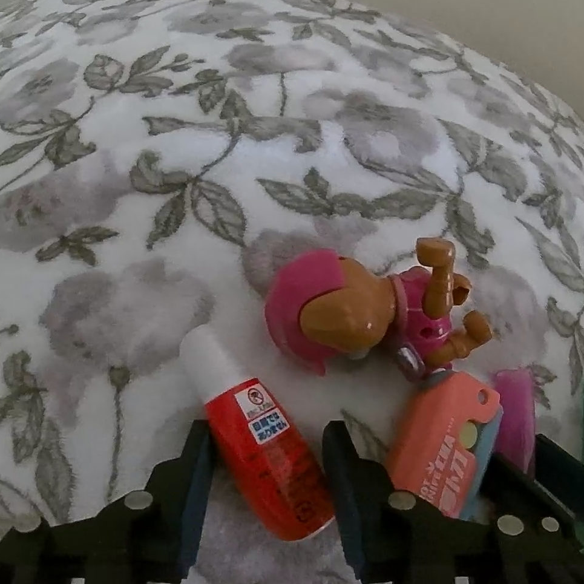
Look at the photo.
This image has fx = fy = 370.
Tap the small doll at (325, 307) on its left side, camera view. Does the small doll at (325, 307) end up closer or farther, relative to the white cap at (211, 367)? -> farther
If the small doll at (325, 307) were nudged slightly to the left from the camera's view, would the small doll at (325, 307) and the white cap at (211, 367) end up further apart or closer together? -> closer together
